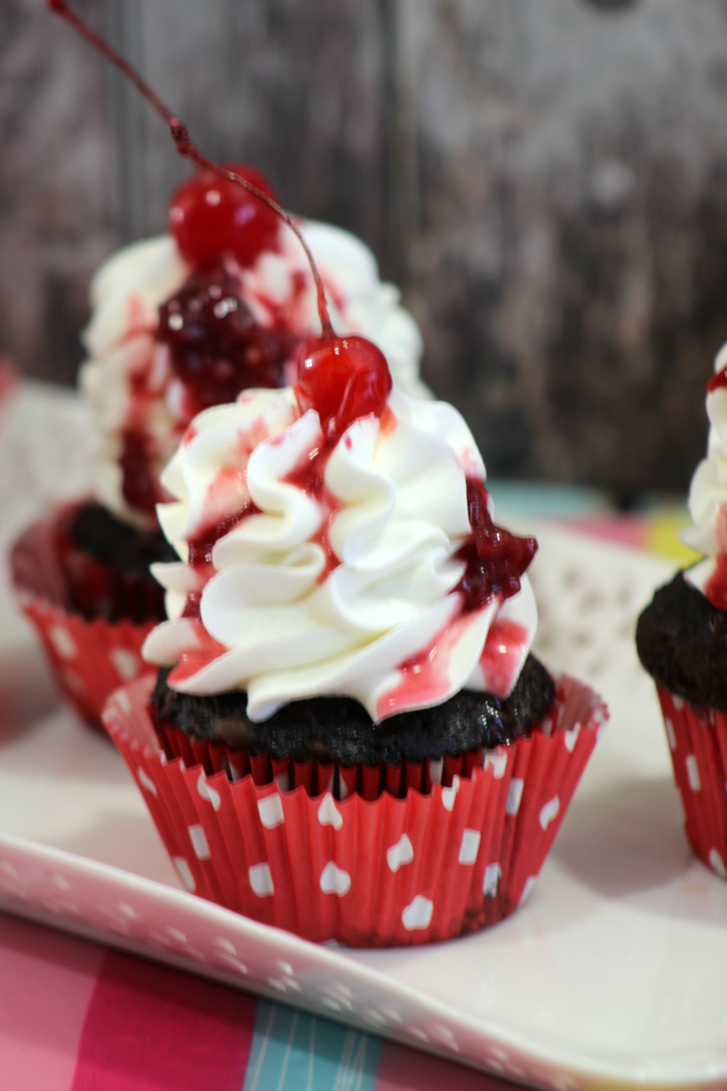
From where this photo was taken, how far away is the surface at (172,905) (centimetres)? 23.7 cm
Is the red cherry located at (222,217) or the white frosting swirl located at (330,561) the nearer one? the white frosting swirl
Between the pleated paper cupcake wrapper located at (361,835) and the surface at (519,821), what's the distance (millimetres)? 26 mm
